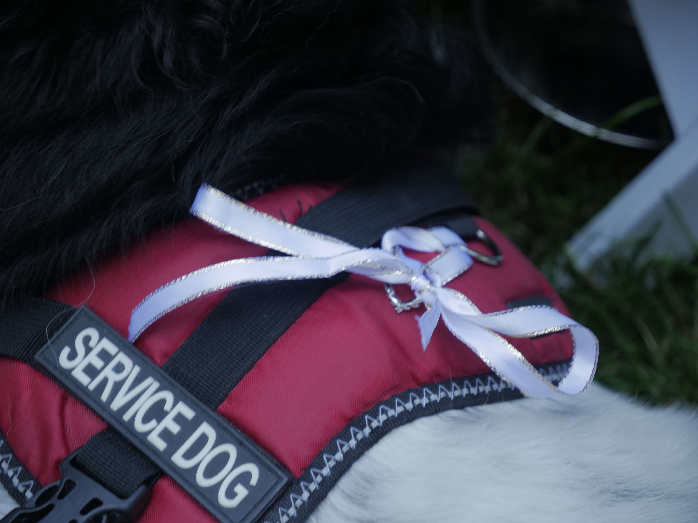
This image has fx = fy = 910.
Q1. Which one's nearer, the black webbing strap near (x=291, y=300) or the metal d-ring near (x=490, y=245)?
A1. Looks like the black webbing strap.

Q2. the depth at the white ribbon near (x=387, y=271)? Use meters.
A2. That's 0.384 meters.

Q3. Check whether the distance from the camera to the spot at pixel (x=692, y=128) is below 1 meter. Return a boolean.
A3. true

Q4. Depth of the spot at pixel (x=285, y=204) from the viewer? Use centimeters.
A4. That's 40.8 centimeters.

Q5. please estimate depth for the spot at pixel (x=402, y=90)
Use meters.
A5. Its depth is about 0.431 meters.

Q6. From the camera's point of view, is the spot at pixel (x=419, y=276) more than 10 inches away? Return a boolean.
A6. true

